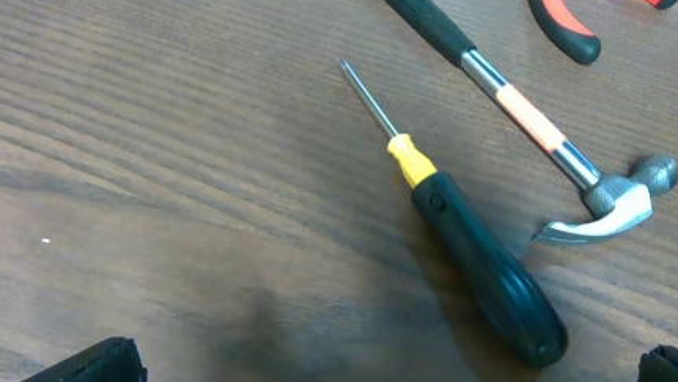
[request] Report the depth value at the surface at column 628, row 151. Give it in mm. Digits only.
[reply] 212
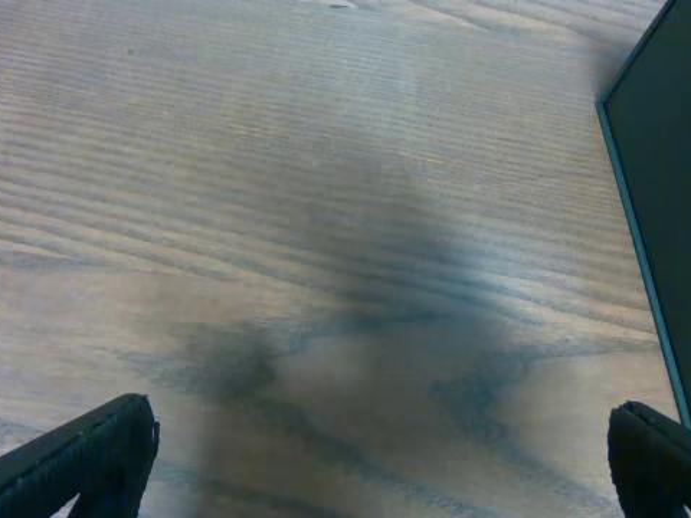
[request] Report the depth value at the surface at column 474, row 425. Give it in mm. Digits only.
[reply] 174
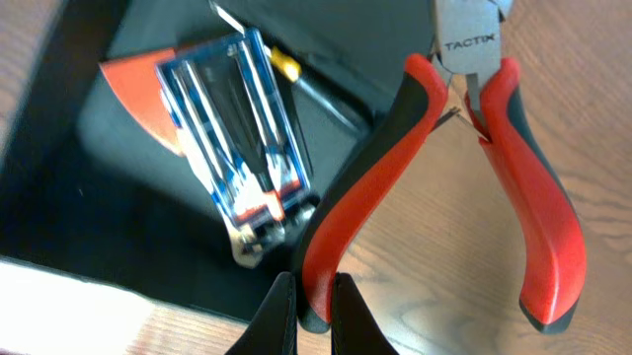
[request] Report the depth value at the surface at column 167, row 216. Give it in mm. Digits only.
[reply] 257
